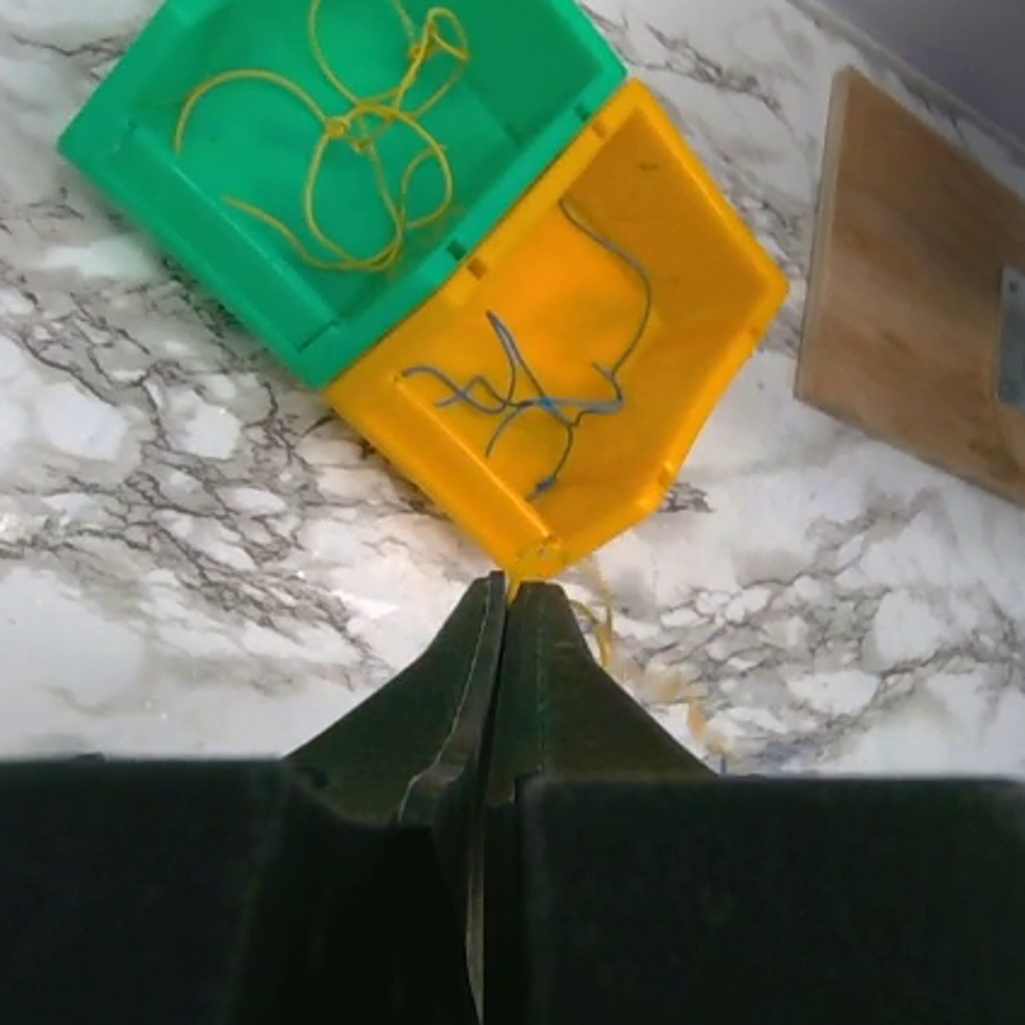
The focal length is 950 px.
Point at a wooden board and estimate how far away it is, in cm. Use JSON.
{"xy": [922, 230], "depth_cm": 61.1}
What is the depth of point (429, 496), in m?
0.411
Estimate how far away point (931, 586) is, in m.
0.600
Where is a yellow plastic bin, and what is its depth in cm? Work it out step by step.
Pixel: (605, 487)
Endpoints: (438, 505), (729, 205)
Apparent size = √((729 - 438)² + (505 - 205)²) = 418 px
Actual size ≈ 18.3 cm
Depth = focal length · actual size / apparent size = 950 · 18.3 / 418 = 41.6 cm
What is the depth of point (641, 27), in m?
0.510
